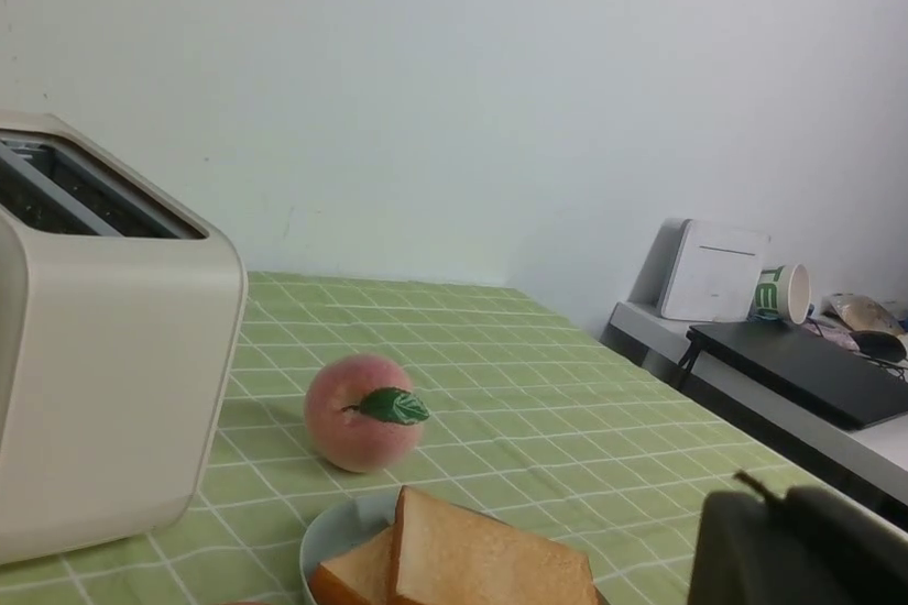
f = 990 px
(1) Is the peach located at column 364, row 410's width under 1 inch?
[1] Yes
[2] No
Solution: 2
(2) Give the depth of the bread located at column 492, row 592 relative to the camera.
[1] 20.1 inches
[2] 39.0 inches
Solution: 1
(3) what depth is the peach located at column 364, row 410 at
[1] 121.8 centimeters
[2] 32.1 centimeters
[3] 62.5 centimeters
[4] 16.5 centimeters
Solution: 3
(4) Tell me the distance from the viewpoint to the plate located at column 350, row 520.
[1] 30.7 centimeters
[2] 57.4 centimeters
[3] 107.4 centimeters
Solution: 2
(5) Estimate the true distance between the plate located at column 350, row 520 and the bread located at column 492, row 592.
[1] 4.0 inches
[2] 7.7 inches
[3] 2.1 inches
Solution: 1
